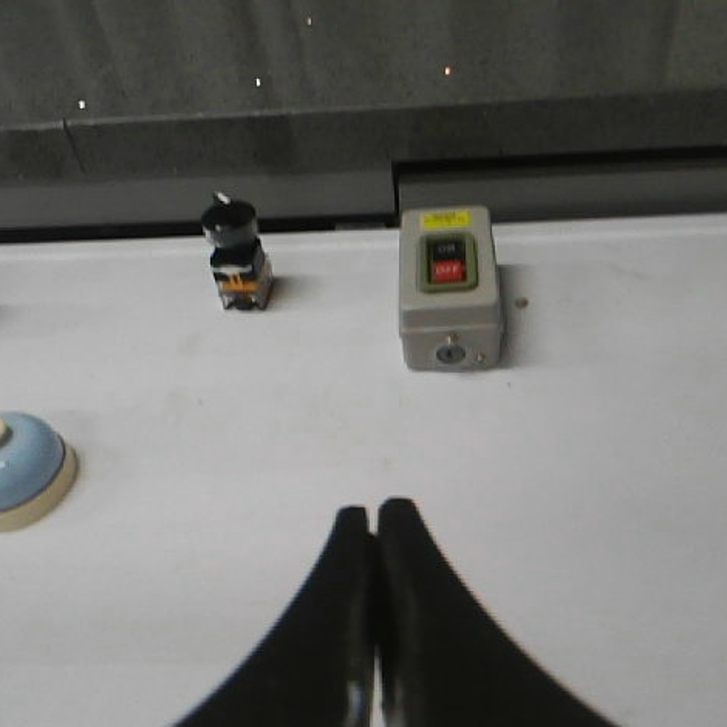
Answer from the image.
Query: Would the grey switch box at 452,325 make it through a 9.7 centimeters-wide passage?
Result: yes
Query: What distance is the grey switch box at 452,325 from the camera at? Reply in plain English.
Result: Looking through the camera, the grey switch box at 452,325 is about 43.8 centimeters away.
